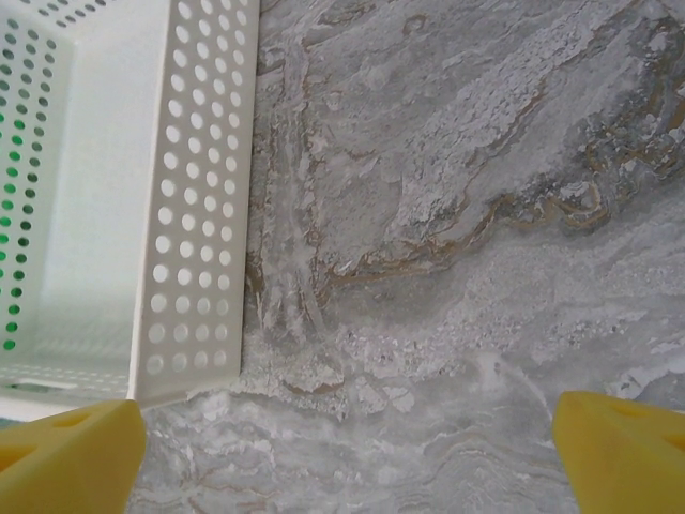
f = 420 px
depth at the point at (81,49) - 40 cm
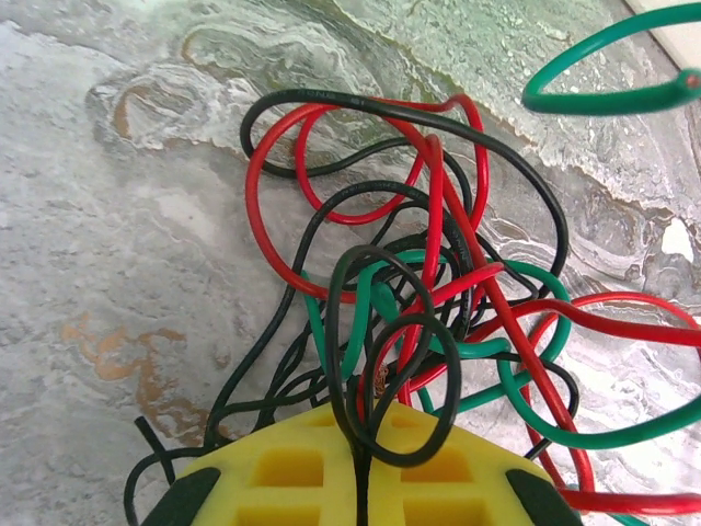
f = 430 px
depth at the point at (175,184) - 11 cm
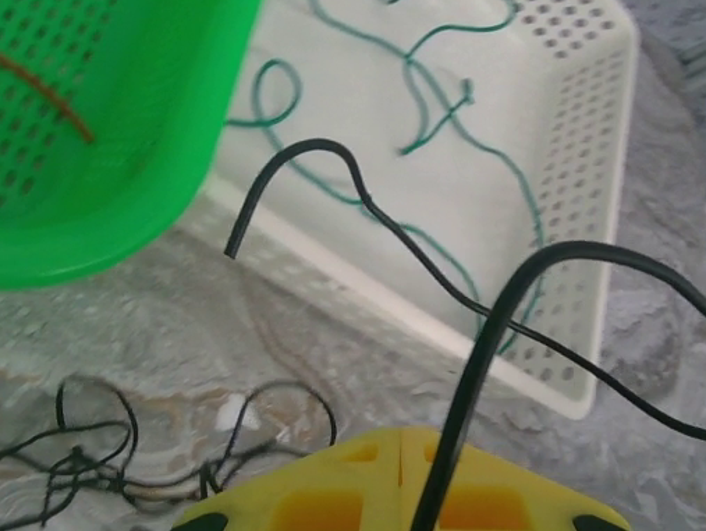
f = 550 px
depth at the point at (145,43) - 26 cm
